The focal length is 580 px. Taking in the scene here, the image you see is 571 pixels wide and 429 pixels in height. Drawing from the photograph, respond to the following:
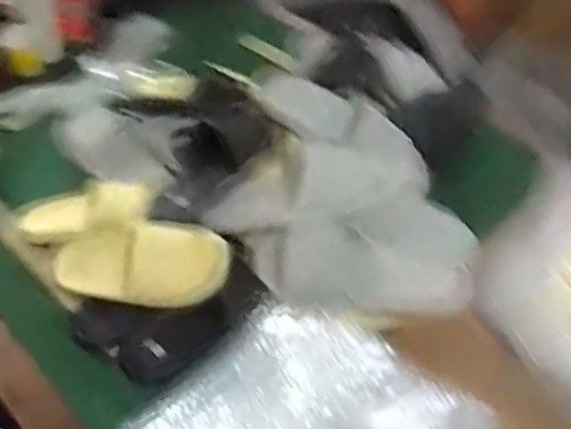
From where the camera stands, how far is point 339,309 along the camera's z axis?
782 millimetres

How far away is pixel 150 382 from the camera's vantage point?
736 mm

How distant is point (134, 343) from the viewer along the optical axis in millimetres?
749

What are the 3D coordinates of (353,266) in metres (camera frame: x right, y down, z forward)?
(0.080, 0.069, 0.790)

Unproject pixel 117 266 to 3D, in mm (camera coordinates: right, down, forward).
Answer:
(-225, 69, 747)

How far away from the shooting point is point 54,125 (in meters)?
1.008

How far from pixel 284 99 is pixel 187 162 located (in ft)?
0.594

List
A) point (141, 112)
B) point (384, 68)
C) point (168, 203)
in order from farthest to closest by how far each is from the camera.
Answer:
point (384, 68) > point (141, 112) > point (168, 203)

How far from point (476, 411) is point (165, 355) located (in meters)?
0.382

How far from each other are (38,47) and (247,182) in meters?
0.586

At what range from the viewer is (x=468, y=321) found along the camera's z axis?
0.823 m

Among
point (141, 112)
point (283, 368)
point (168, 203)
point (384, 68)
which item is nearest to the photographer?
point (283, 368)

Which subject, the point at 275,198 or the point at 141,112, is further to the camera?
the point at 141,112

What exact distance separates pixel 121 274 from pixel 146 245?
0.054m

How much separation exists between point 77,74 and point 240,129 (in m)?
0.400

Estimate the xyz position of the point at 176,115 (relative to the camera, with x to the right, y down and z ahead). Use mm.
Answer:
(-185, -164, 967)

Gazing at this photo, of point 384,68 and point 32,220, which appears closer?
point 32,220

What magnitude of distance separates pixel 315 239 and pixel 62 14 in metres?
0.725

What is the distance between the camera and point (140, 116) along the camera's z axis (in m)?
0.980

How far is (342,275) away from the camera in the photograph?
79.0 cm

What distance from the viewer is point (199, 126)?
3.158 ft

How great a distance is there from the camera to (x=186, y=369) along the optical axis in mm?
736
